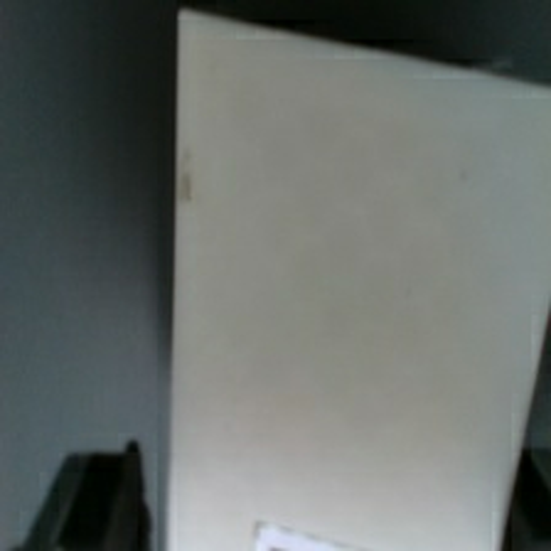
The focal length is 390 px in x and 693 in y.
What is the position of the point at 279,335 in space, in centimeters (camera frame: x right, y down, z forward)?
(0.0, 0.6, 6.6)

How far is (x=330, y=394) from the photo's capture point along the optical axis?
6.7 centimetres

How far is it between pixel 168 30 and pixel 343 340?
56 mm

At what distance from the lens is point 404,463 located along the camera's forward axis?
6.8cm

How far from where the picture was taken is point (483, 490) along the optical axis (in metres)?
0.067

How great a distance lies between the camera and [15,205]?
98 millimetres

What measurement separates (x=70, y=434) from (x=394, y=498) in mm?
88

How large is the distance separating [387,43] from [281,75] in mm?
34

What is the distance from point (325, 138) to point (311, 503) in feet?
0.121

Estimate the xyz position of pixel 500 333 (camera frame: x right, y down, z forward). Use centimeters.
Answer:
(3.6, 0.6, 6.3)

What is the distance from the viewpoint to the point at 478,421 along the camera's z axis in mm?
66

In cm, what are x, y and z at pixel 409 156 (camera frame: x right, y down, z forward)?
(2.0, -1.0, 6.0)

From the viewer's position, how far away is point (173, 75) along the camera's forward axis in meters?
0.089

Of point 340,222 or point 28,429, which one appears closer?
point 340,222

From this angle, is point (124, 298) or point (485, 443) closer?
point (485, 443)

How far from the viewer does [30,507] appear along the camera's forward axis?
114 mm

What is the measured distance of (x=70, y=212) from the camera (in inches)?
3.84

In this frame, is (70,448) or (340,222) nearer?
(340,222)

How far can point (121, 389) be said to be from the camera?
4.12 inches
